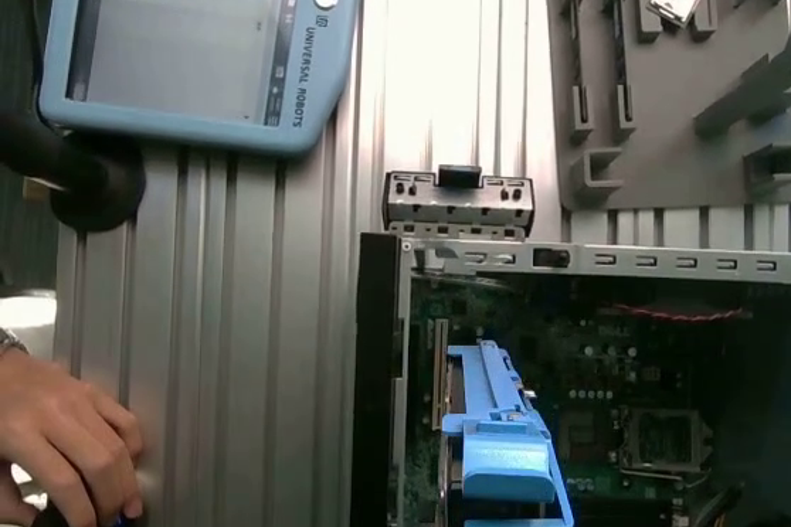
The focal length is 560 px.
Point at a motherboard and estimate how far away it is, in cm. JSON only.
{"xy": [610, 386], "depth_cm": 45.0}
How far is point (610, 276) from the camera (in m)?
0.31
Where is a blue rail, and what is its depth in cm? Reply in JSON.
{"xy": [503, 497], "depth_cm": 10.9}
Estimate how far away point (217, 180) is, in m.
0.46
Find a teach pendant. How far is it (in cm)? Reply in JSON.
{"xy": [197, 46], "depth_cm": 43.3}
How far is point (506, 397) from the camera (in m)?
0.15
